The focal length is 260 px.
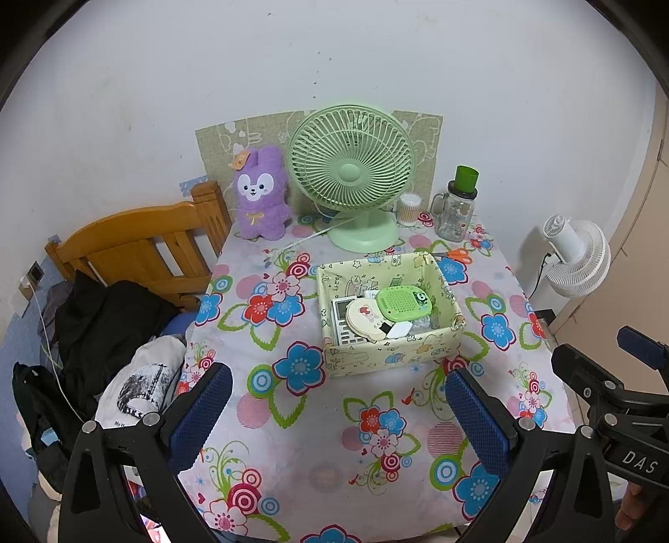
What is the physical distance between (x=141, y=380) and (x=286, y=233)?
54.3cm

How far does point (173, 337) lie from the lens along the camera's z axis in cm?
62.4

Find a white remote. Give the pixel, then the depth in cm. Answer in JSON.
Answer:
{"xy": [342, 326], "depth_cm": 41.6}

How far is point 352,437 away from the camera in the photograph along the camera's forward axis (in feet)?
1.066

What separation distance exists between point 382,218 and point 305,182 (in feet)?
0.824

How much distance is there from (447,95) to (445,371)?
1.982ft

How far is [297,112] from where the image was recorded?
1.544ft

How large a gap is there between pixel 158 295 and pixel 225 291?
1.854 feet

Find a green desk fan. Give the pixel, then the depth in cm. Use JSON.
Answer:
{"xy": [351, 171], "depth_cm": 38.2}

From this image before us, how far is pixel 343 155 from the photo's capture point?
14.25 inches

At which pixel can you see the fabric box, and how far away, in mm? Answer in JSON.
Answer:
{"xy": [391, 355], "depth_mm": 341}

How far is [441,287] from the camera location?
0.384 meters

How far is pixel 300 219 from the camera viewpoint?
0.669m

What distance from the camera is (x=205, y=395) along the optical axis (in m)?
0.084

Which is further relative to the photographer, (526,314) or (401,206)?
(401,206)

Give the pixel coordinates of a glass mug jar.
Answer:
[456,209]

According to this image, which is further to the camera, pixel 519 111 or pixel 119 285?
pixel 119 285

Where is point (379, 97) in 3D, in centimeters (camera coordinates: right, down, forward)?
(9.5, -43.8, 45.0)

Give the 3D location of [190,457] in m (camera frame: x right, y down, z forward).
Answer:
(-0.052, 0.059, 0.065)

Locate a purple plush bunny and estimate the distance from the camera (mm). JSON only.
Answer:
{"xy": [259, 194], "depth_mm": 536}

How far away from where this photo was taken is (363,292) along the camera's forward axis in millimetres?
455

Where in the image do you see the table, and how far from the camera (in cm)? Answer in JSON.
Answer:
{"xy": [293, 439], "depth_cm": 32.4}

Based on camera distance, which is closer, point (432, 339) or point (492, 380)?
point (432, 339)
